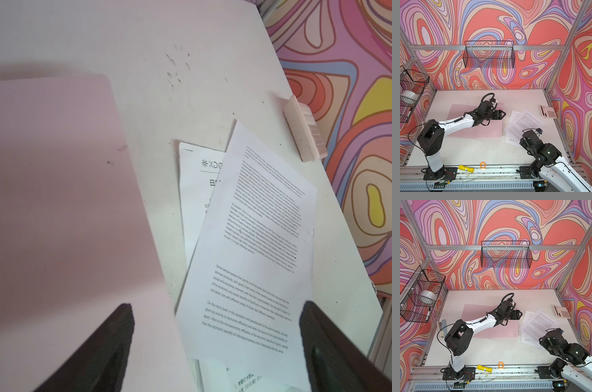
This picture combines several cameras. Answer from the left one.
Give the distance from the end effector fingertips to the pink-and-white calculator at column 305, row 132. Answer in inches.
14.6 in in a straight line.
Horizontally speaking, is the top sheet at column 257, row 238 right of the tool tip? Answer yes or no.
Yes
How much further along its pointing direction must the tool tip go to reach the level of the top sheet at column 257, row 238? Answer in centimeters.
Approximately 19.3 cm.
